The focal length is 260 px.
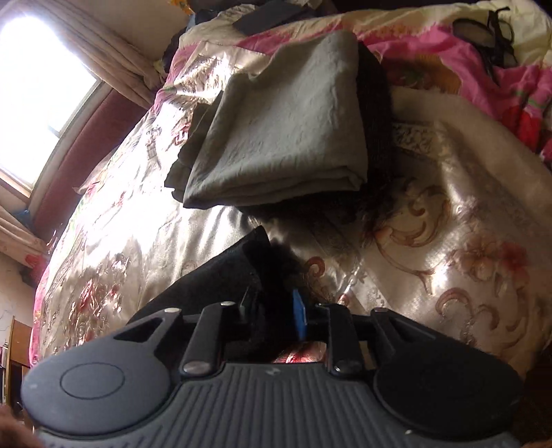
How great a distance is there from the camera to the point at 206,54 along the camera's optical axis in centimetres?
57.1

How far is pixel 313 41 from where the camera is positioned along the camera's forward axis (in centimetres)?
24.0

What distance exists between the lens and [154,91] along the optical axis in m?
1.78

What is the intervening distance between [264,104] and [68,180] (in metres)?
2.41

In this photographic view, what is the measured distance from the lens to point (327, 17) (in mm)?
342

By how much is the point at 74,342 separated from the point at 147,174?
0.49 meters

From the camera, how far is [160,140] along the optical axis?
658mm

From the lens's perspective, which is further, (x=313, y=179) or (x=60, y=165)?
(x=60, y=165)

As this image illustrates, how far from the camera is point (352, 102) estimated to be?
175 millimetres

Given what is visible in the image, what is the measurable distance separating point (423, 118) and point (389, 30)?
0.20 metres

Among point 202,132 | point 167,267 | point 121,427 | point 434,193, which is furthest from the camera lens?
point 167,267

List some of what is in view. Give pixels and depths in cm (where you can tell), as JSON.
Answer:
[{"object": "bedspread", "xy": [448, 241], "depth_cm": 12.8}, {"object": "pink quilt", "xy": [483, 79]}]

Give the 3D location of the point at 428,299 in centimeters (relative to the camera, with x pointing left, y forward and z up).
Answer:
(-8.7, 12.2, -3.8)

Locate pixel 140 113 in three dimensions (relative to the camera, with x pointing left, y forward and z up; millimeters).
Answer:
(1141, 1805, 1014)

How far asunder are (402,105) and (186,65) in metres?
0.71

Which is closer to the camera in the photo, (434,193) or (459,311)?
(459,311)

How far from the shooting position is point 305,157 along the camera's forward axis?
163mm

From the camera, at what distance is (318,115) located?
0.579 feet
